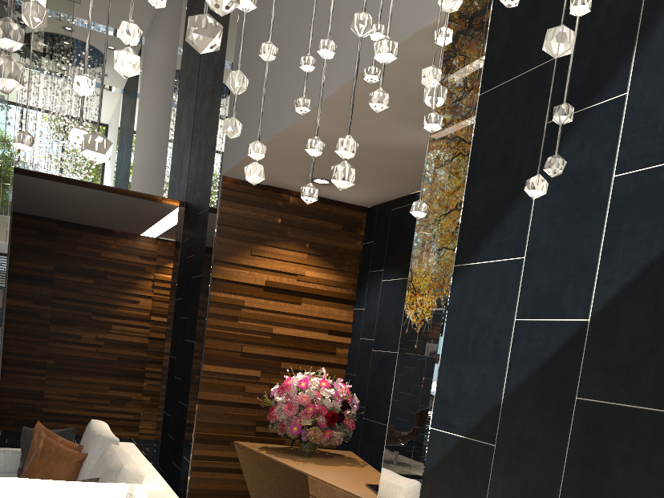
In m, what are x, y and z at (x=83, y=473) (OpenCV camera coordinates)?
(-1.50, 1.32, 3.94)

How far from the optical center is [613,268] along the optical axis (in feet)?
5.80

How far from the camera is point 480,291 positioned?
2254 mm

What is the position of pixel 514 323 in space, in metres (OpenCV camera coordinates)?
(0.54, 0.22, 2.07)

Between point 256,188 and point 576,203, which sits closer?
point 576,203

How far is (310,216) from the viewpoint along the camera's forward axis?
6.02 m

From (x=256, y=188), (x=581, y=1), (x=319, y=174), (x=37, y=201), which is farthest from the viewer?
(x=37, y=201)

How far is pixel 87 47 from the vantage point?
1328mm

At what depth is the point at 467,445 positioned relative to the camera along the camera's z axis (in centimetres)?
213

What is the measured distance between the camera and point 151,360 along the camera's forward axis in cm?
953

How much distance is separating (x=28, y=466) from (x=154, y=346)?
219 inches

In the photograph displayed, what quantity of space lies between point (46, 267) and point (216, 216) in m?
4.43

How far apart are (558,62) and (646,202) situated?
0.60 metres

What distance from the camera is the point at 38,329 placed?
9013 millimetres

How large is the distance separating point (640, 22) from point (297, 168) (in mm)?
3492

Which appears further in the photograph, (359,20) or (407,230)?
(407,230)

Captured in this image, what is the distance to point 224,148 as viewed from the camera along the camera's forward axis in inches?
227

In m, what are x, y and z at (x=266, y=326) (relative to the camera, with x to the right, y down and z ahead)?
(-0.54, 0.63, 5.77)

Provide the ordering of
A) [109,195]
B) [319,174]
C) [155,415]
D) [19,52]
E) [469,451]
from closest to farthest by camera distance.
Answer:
[469,451]
[319,174]
[19,52]
[109,195]
[155,415]

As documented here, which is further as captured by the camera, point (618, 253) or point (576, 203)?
point (576, 203)

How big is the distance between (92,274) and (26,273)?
822 millimetres

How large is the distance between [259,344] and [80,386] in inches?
177

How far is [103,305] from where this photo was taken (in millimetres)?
9375
